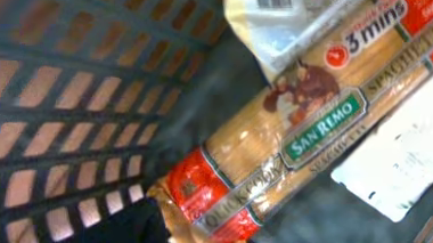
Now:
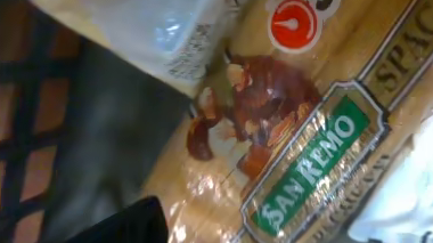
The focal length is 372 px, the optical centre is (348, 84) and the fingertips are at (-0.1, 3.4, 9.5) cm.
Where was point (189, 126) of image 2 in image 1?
[268, 92]
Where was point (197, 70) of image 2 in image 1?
[282, 66]
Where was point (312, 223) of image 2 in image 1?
[316, 156]
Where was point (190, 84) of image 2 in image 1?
[274, 73]
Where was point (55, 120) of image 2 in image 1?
[188, 76]
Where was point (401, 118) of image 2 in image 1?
[374, 110]
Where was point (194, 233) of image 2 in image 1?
[249, 151]
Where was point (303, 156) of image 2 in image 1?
[322, 120]
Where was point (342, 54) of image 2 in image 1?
[355, 73]
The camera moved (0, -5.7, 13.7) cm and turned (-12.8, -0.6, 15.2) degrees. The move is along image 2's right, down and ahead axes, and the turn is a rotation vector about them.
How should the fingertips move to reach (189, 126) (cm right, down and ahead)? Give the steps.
Same point in image 1: (268, 92)
Lens distortion: small
With the camera's turn undone = (268, 92) rotated by (12.8, 0.6, -15.2) degrees = (265, 30)
Disparity in y = 30 - 126 = -96 px
Pixels from centre = 30 - 84 = -54 px
Depth = (focal length × move down - pixels from centre × move ahead) / disparity = (372 × (-5.7) - (-54) × 13.7) / (-96) = (-2120.4 - (-739.8)) / (-96) = -1380.6 / (-96) = 14.4 cm
Right of the camera = (x - centre x) × depth / focal length = (189 - 348) × 14.4 / 372 = -6.2 cm
Down from the camera = (y - centre y) × depth / focal length = (126 - 84) × 14.4 / 372 = 1.6 cm
Offset = (right, down, depth) - fingertips = (-6.2, 1.6, 14.4) - (-0.1, 3.4, 9.5) = (-6.1, -1.8, 4.9) cm
If I closed now, would that point be between the fingertips? no
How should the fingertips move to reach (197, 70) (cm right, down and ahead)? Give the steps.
Same point in image 1: (282, 66)
Lens distortion: small
With the camera's turn undone = (282, 66) rotated by (12.8, 0.6, -15.2) degrees = (270, 0)
Disparity in x = 270 - 197 = 73 px
Pixels from centre = 270 - 348 = -78 px
Depth = (focal length × move right - pixels from centre × move ahead) / disparity = (372 × 0 - (-78) × 13.7) / 73 = (0 - (-1068.6)) / 73 = 1068.6 / 73 = 14.6 cm
Right of the camera = (x - centre x) × depth / focal length = (197 - 348) × 14.6 / 372 = -5.9 cm
Down from the camera = (y - centre y) × depth / focal length = (70 - 84) × 14.6 / 372 = -0.5 cm
Offset = (right, down, depth) - fingertips = (-5.9, -0.5, 14.6) - (-0.1, 3.4, 9.5) = (-5.8, -3.9, 5.1) cm
If I closed now, would that point be between the fingertips? no
